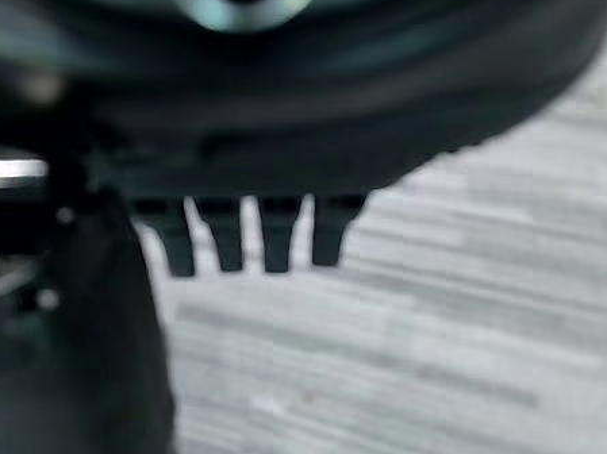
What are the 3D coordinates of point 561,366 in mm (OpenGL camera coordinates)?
(359, -196, -578)

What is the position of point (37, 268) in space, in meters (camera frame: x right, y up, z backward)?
(-0.042, -0.006, -0.061)

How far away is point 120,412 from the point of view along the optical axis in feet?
0.25

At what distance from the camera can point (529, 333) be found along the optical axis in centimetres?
60.1

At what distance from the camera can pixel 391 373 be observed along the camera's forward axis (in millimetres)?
586

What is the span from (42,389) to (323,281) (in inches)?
23.50

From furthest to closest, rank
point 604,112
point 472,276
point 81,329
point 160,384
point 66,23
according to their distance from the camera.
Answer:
point 604,112 > point 472,276 > point 160,384 > point 81,329 > point 66,23

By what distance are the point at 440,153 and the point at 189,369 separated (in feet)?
2.03

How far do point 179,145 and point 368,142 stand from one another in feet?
0.09

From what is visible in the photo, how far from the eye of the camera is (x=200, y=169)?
67 mm

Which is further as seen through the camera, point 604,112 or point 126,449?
point 604,112

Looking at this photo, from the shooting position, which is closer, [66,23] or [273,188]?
[66,23]

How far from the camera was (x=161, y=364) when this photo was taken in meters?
0.09

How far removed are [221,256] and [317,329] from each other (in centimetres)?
51.1

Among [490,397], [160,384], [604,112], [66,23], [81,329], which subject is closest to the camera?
[66,23]

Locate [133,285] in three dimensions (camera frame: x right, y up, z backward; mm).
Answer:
(-35, -12, -79)

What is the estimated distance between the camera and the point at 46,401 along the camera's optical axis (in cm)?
6.6

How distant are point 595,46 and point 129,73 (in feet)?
0.21

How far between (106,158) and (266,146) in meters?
0.03

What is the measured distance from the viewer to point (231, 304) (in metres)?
0.65

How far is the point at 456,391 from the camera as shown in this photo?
57.1 centimetres

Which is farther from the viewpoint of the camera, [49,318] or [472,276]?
[472,276]

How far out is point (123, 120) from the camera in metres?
0.06
